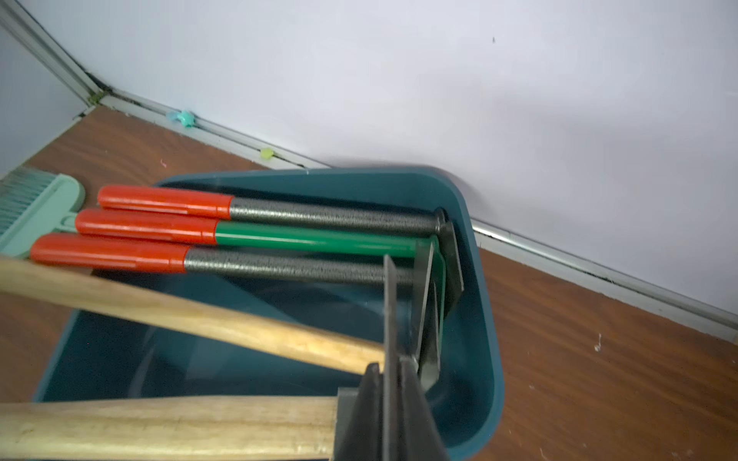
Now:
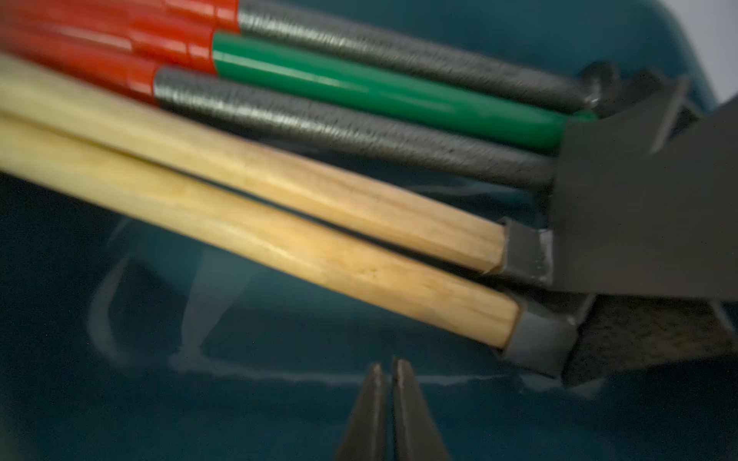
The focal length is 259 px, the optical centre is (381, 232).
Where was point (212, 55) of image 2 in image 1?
[215, 235]
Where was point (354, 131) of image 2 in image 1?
[294, 271]
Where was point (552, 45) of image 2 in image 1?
[413, 200]
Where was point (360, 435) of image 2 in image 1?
on the gripper
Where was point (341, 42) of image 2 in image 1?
[288, 216]
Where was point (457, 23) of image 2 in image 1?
[358, 192]
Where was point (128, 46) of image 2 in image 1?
[169, 239]
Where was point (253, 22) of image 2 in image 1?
[237, 213]
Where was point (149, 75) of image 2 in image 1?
[182, 256]
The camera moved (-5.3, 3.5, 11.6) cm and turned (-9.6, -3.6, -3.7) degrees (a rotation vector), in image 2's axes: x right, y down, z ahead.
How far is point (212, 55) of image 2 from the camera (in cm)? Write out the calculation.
Match in image 1: (215, 235)
Lens distortion: small, but non-square pixels can throw off triangulation
Depth ≈ 13.1 cm
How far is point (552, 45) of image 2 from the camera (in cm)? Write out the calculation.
Match in image 1: (413, 200)
Lens distortion: small, but non-square pixels can throw off triangulation
Depth ≈ 17.1 cm
